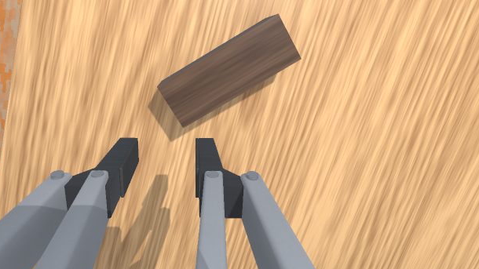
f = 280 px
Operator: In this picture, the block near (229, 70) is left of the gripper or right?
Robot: right
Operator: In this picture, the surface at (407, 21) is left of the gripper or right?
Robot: right
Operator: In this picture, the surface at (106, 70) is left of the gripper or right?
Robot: left
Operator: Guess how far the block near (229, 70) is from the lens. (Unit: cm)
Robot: 20.2
